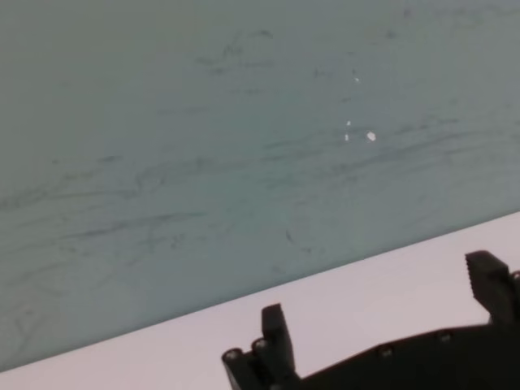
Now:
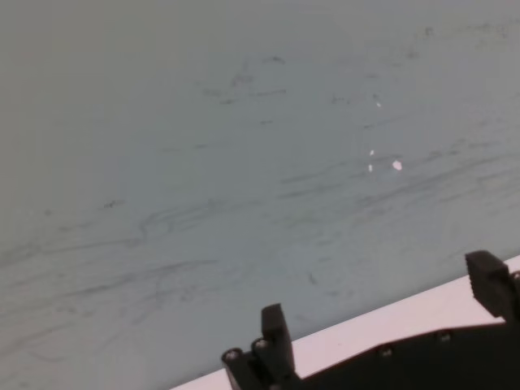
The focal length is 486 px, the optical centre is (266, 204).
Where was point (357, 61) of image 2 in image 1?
[339, 38]
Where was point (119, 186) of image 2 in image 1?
[118, 142]
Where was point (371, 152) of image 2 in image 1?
[348, 123]
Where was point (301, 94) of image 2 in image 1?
[286, 66]
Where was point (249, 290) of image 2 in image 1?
[232, 242]
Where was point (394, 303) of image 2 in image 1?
[362, 261]
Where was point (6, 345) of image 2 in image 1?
[12, 278]
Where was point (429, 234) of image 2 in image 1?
[398, 201]
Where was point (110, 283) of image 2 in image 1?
[106, 228]
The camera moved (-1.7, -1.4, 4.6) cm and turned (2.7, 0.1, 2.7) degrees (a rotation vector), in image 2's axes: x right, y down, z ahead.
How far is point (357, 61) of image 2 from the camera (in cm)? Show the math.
Same point in image 1: (339, 38)
Lens distortion: small
Without the rotation = (339, 38) rotated by (-2.7, -0.1, -2.7) degrees = (330, 60)
Parallax in x = 330 - 357 = -27 px
Pixels from centre = 330 - 266 = 64 px
Depth = (focal length × move right - pixels from centre × move ahead) / parallax = (486 × (-1.7) - 64 × 4.6) / (-27) = (-826.2 - 294.4) / (-27) = -1120.6 / (-27) = 41.5 cm
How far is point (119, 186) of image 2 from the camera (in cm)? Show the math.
Same point in image 1: (118, 142)
Lens distortion: small
Without the rotation = (118, 142) rotated by (-2.7, -0.1, -2.7) degrees = (116, 172)
Parallax in y = 172 - 186 = -14 px
Pixels from centre = 172 - 204 = -32 px
Depth = (focal length × move down - pixels from centre × move ahead) / parallax = (486 × (-1.4) - (-32) × 4.6) / (-14) = (-680.4 - (-147.2)) / (-14) = -533.2 / (-14) = 38.1 cm
